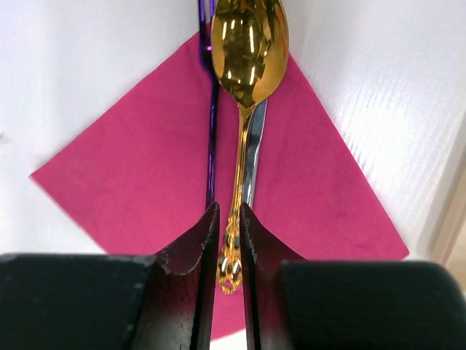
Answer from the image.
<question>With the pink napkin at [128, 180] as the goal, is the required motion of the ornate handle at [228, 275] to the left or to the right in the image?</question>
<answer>left</answer>
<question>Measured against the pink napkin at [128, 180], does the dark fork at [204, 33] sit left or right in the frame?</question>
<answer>right</answer>
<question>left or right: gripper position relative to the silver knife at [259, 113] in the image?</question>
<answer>left</answer>
